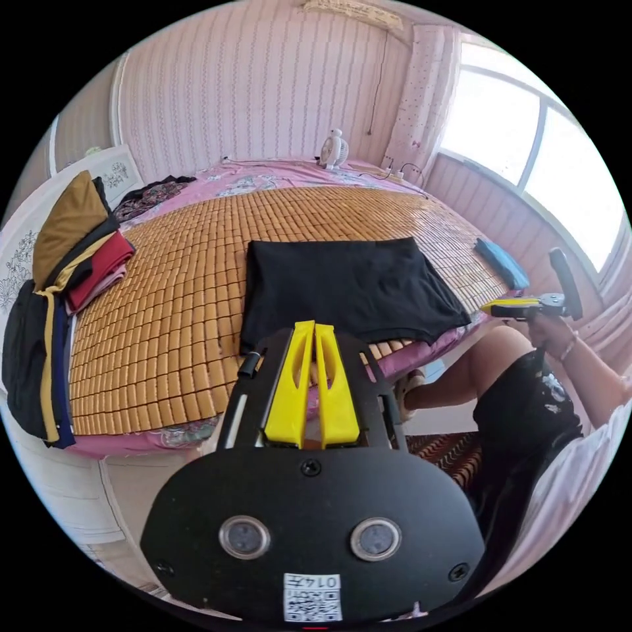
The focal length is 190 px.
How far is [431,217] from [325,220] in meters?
0.722

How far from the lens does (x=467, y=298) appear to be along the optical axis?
489 millimetres

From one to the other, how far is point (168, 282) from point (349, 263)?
50.9 cm

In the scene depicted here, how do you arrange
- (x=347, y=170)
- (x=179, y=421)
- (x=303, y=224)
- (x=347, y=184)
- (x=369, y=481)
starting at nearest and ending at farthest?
(x=369, y=481), (x=179, y=421), (x=303, y=224), (x=347, y=184), (x=347, y=170)

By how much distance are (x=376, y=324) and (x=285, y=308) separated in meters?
0.197

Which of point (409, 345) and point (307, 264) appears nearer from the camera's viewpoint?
point (409, 345)

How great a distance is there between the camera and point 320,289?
42.7cm

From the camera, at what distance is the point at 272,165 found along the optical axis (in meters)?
1.254

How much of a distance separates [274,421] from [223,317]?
35.7 cm

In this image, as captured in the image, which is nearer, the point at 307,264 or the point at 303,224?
the point at 307,264

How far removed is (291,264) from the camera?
466 millimetres

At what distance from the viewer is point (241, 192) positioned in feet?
2.692

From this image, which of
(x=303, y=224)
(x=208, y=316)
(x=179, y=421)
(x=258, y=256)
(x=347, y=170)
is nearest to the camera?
(x=179, y=421)

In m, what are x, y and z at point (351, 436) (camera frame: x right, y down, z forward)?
(0.013, 0.042, 0.061)

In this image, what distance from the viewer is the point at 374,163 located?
6.470ft

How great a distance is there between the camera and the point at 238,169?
47.12 inches

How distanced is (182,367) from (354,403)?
0.352m

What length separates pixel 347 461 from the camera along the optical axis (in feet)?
0.156

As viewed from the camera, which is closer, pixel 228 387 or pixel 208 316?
pixel 228 387

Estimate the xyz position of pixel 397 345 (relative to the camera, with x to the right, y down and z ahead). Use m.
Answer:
(0.168, 0.049, 0.368)

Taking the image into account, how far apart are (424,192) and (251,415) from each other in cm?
195.0

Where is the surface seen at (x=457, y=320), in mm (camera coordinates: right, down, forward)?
(384, -4, 422)

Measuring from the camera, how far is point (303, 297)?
1.339 ft
